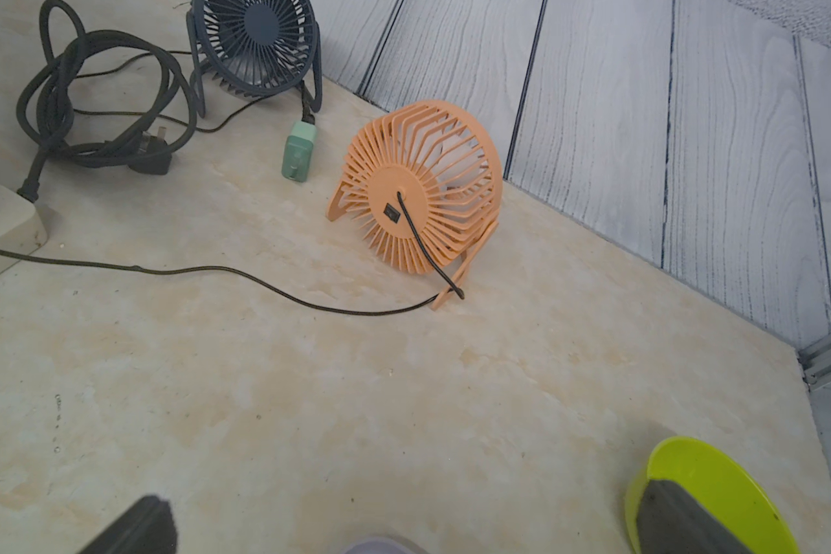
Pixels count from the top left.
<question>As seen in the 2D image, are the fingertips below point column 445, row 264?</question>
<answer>yes</answer>
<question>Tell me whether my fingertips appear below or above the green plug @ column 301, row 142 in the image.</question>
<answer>below</answer>
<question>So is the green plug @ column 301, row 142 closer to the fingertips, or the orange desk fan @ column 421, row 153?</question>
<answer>orange desk fan</answer>
